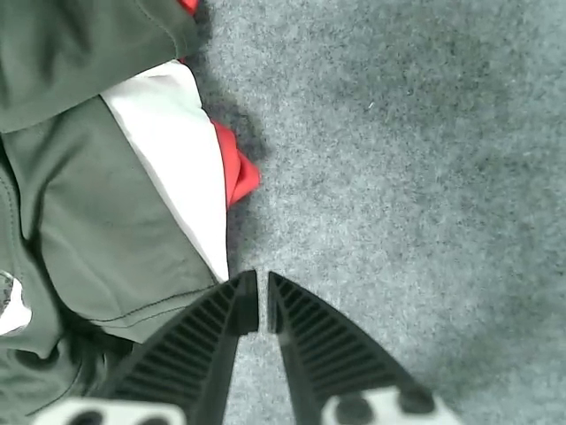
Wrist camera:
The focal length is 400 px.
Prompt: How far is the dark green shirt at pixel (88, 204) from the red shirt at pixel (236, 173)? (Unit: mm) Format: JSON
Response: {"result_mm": 60}

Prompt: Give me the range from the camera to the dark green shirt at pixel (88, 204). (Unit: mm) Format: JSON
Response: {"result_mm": 159}

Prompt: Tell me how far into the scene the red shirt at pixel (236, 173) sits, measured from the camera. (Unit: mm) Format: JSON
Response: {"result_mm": 169}

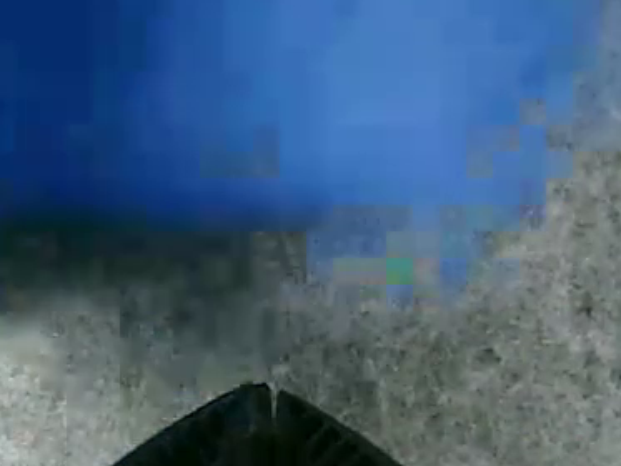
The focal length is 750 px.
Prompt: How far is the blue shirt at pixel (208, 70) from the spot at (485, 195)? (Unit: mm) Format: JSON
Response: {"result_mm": 56}

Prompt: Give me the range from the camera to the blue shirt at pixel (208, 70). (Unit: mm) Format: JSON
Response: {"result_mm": 144}

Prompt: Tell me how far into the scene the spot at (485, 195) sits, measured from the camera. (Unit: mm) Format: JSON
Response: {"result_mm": 138}

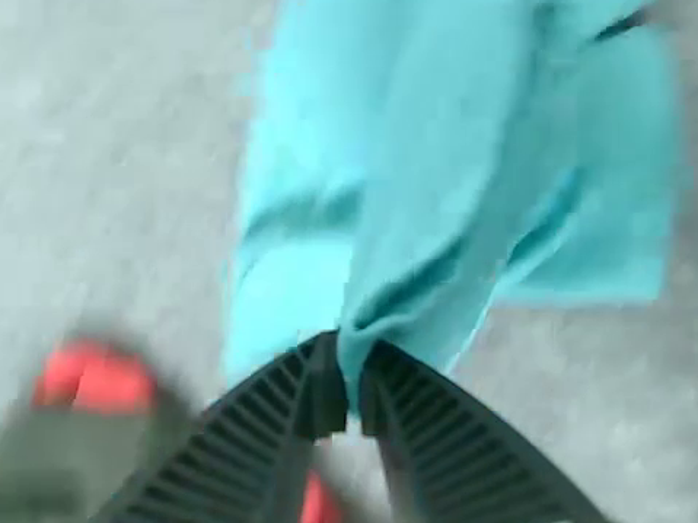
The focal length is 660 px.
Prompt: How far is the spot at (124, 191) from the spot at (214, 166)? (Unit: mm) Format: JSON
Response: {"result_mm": 47}

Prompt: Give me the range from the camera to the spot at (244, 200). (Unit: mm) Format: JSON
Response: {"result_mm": 251}

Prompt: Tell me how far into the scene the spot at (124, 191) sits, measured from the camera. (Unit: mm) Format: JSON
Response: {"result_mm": 293}

